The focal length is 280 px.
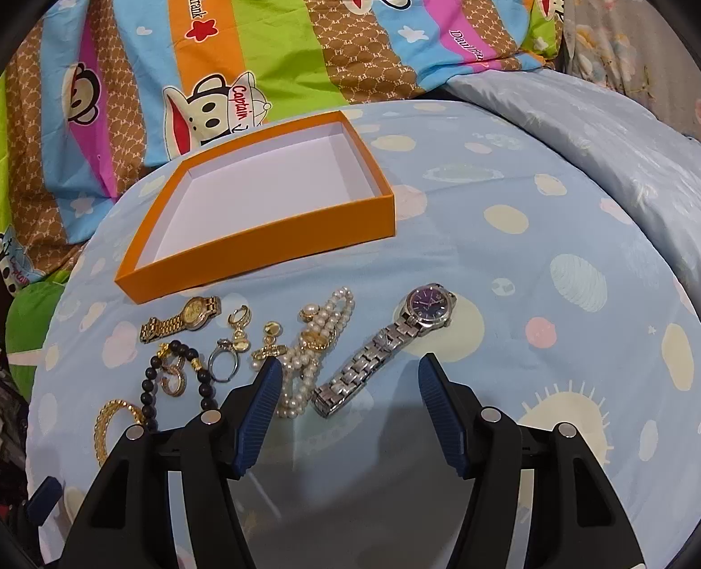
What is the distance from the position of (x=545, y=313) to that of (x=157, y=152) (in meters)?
0.62

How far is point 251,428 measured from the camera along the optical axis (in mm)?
72

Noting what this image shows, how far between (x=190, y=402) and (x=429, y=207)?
0.20m

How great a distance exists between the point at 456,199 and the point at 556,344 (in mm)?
129

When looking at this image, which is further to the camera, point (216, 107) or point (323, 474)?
point (216, 107)

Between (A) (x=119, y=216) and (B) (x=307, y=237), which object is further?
(A) (x=119, y=216)

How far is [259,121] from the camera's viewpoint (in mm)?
421

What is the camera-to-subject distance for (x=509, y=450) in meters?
0.06

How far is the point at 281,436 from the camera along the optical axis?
0.11m

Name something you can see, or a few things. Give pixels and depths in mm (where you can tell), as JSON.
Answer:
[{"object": "orange box", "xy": [269, 242], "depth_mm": 161}, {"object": "loud striped monkey blanket", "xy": [269, 50]}]

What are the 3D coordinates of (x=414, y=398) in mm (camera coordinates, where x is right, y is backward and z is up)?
(28, -114, -50)

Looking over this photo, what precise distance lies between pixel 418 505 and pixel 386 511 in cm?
1.3

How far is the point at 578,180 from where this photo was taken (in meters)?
0.20

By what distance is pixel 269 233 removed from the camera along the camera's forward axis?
0.16 meters

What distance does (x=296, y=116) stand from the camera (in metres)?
0.39

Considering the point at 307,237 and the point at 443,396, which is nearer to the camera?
the point at 443,396

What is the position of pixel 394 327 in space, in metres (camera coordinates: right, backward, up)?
(0.021, -0.132, -0.021)

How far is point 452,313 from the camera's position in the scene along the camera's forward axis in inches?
5.40
